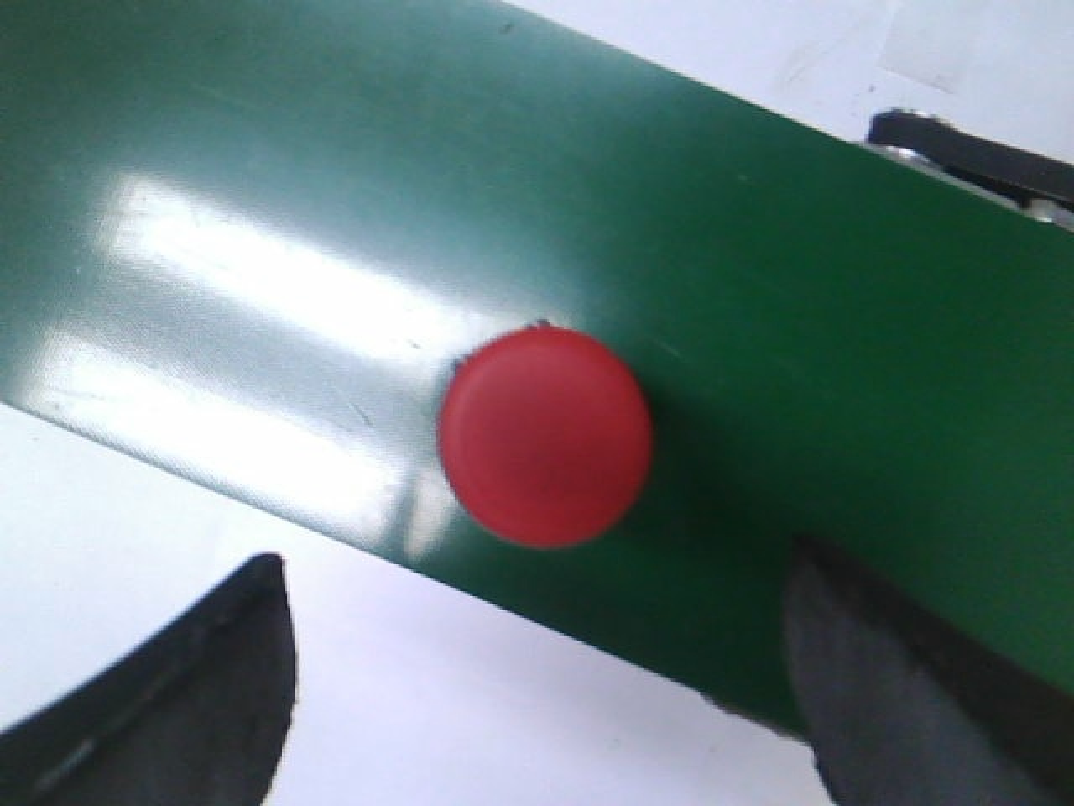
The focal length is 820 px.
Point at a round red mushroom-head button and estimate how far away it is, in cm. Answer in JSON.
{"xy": [546, 427], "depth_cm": 17.1}
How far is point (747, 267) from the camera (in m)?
0.22
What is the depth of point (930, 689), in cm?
7.8
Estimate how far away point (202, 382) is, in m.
0.21
